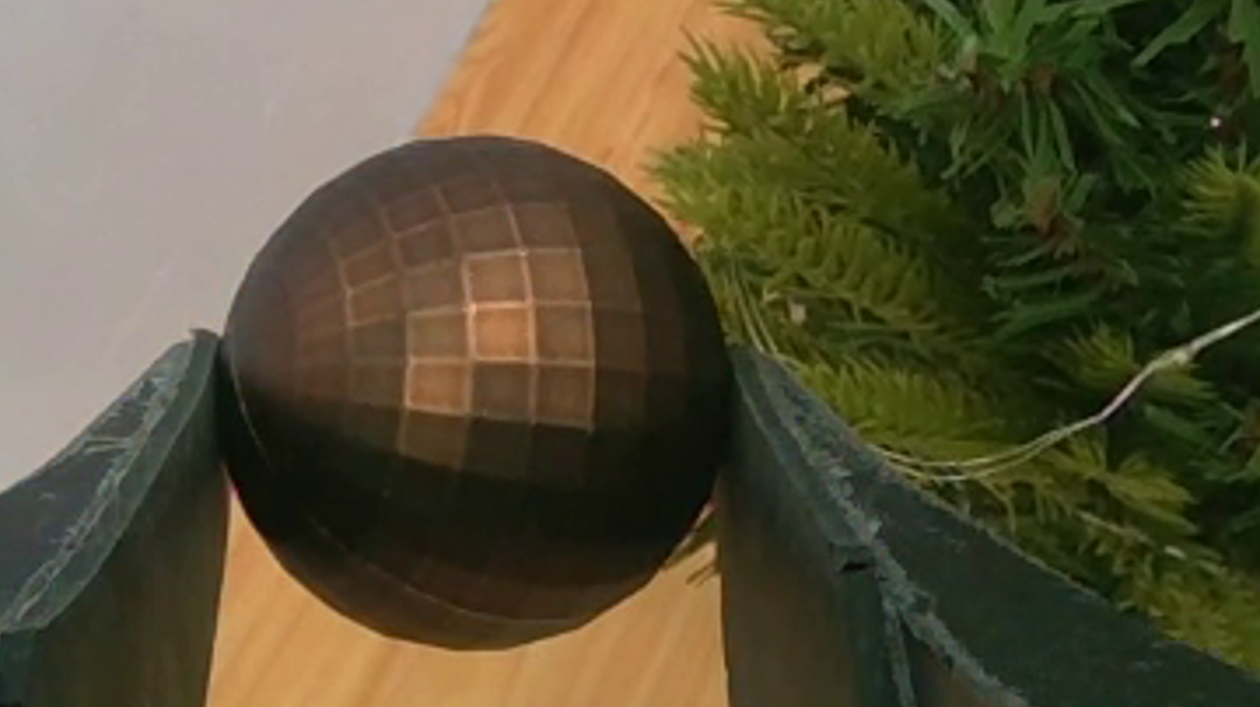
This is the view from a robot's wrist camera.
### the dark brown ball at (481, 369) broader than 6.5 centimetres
no

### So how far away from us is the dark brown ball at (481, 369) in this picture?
about 125 millimetres

